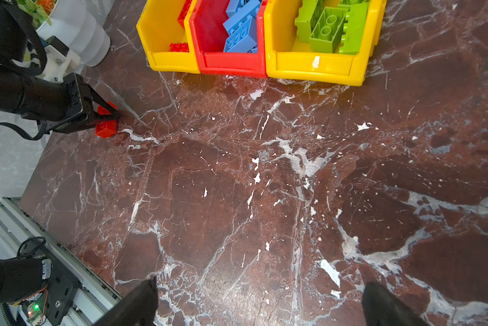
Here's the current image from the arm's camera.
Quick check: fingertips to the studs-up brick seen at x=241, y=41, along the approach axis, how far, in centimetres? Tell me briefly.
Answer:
The studs-up brick seen at x=241, y=41: 28.6 cm.
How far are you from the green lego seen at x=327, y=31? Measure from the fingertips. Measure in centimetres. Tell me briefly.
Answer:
Estimated at 30.2 cm.
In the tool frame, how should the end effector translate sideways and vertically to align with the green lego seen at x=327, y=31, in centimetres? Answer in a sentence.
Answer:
Move the gripper 9.7 cm right and 11.6 cm up.
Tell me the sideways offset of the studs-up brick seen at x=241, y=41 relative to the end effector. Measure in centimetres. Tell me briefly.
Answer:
1.9 cm left, more or less.
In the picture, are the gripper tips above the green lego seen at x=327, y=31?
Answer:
No.
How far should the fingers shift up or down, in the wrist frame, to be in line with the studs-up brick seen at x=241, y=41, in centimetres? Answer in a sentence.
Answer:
Jog 10.6 cm up.
